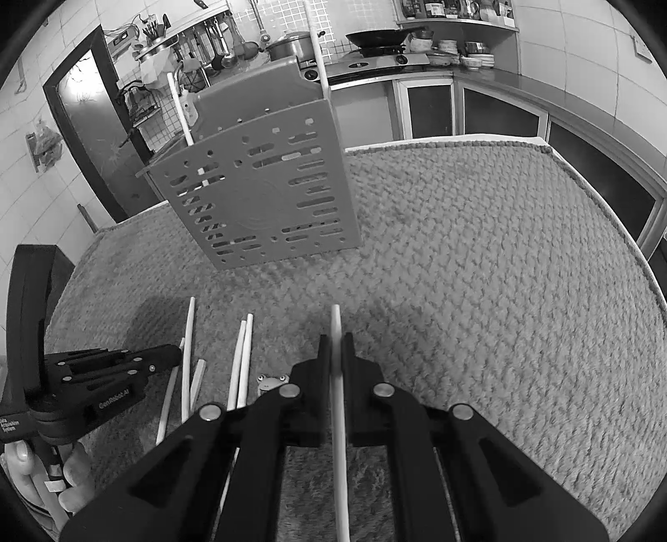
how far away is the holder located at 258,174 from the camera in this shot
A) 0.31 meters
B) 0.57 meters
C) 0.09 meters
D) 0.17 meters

D) 0.17 meters

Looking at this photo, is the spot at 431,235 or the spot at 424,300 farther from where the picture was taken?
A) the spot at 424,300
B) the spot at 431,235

B) the spot at 431,235

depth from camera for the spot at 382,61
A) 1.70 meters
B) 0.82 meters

B) 0.82 meters

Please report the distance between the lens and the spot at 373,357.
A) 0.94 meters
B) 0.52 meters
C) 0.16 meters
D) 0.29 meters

C) 0.16 meters

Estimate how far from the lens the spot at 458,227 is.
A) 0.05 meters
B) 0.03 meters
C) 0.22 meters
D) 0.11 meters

C) 0.22 meters

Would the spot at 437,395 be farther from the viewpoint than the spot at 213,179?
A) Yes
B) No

B) No

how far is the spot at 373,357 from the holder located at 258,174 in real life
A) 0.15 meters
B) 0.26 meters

A) 0.15 meters

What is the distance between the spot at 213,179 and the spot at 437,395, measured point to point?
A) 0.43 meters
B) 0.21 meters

B) 0.21 meters

